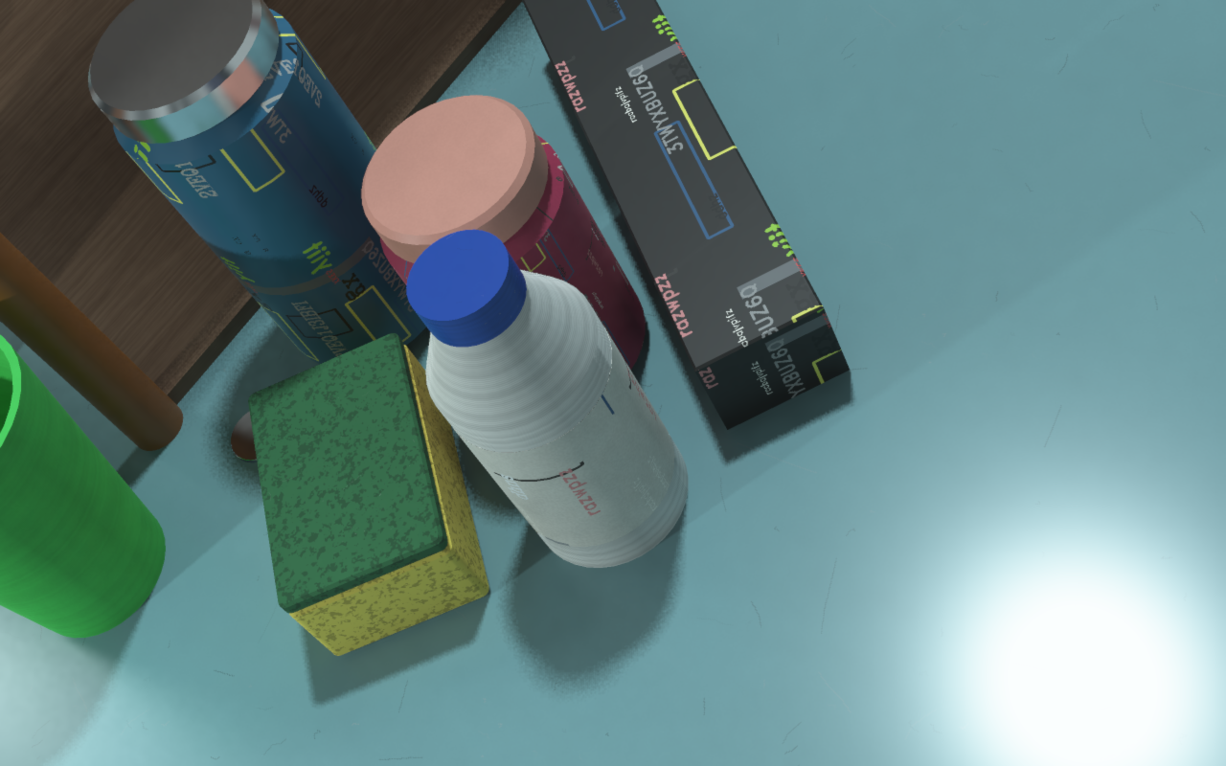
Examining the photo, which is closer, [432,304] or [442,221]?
[432,304]

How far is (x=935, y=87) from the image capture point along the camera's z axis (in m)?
0.617

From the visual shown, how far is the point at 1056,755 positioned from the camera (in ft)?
1.568

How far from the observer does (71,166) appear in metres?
0.744

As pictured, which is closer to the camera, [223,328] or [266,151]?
[266,151]

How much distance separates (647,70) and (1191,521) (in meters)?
0.242

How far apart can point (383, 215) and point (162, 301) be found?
0.624 feet

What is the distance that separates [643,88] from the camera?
0.612m

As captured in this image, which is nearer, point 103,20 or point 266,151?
point 266,151

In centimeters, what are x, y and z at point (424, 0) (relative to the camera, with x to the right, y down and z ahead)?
(-7.8, -15.8, 72.4)

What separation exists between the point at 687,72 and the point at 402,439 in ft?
0.537

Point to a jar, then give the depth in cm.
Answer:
[255, 163], 54.4 cm

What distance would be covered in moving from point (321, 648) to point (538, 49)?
0.847ft

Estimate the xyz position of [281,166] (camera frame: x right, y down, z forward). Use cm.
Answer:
(-10.4, -6.8, 55.0)

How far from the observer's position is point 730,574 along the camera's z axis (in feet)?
1.776

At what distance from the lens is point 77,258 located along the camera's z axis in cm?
71.1

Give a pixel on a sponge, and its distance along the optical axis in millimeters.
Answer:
(364, 498), 554 millimeters

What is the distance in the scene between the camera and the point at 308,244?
1.889 feet

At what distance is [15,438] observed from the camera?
535mm
